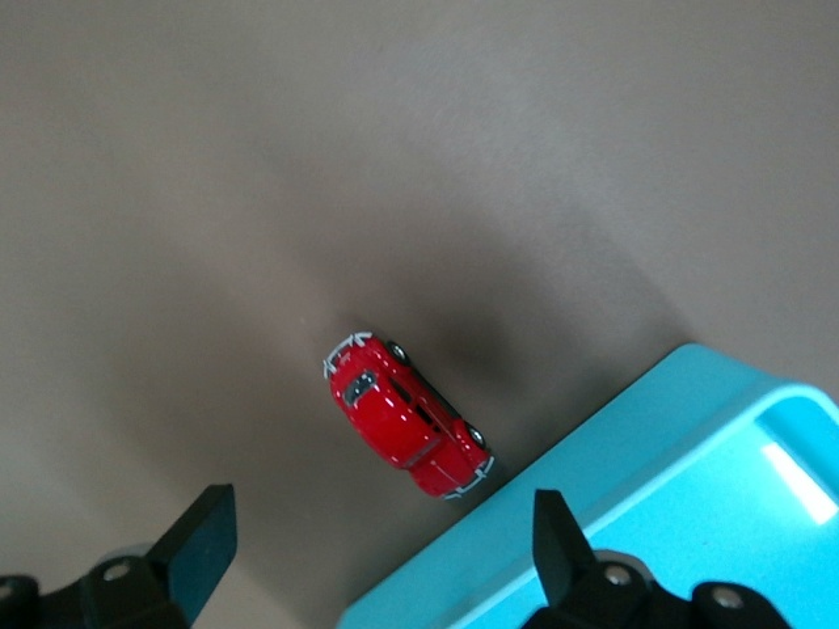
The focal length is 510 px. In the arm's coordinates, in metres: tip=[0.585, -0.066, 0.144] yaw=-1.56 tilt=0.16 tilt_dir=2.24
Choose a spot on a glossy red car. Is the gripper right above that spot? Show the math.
Glossy red car: pixel (391, 405)
Where the gripper would land: (432, 364)
Error right in the picture ≈ -0.018 m
Error up in the picture ≈ -0.011 m
Picture right, in the arm's axes = (cos(yaw), sin(yaw)) = (cos(-1.56), sin(-1.56)) = (0.011, -1.000)
Picture up, in the arm's axes = (-sin(yaw), cos(yaw)) = (1.000, 0.011)
Move = error right × picture right + error up × picture up = -0.018 × (0.011, -1.000) + (-0.011) × (1.000, 0.011) = (-0.011, 0.018) m
New position = tip + move = (0.585, -0.066) + (-0.011, 0.018) = (0.574, -0.048) m
Distance to move = √((-0.011)² + 0.018²) = 0.021 m
Lined up (within 0.02 m)? 0.021 ≥ 0.02, so no
